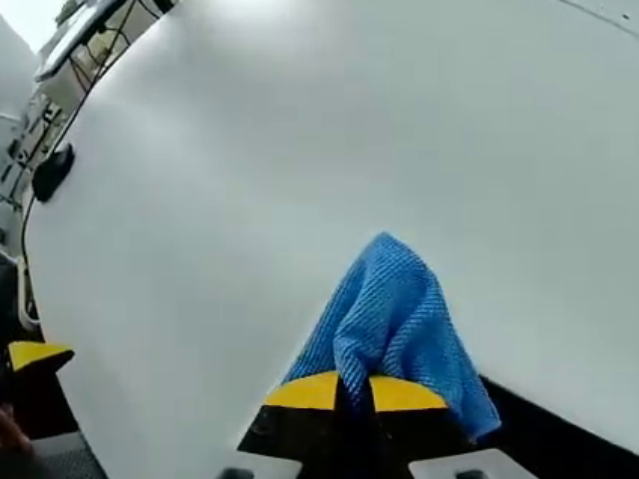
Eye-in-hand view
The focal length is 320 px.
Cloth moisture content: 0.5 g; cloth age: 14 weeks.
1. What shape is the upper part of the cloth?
Roughly a triangle with a rounded tip
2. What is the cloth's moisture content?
The cloth's moisture content is 0.5 g.
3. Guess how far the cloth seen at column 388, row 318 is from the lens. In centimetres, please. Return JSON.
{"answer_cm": 11.3}
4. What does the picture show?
A black and yellow gripper holds a blue cloth over a white table, with a dark object and cables near the table's edge.
